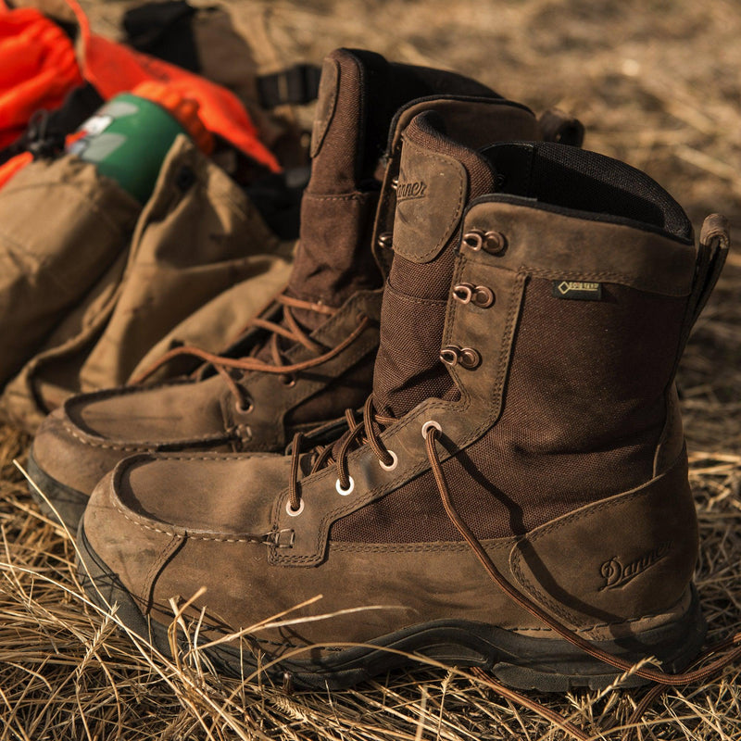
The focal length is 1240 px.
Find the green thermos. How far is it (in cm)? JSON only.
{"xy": [139, 135], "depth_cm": 86.0}
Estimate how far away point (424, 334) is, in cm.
60.9
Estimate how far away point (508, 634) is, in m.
0.63
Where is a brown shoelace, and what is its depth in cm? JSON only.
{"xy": [272, 344], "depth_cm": 74.6}
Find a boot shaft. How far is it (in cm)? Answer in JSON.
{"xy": [533, 330], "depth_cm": 56.8}
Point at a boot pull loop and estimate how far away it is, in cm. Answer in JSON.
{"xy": [709, 259], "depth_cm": 56.9}
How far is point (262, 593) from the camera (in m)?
0.63
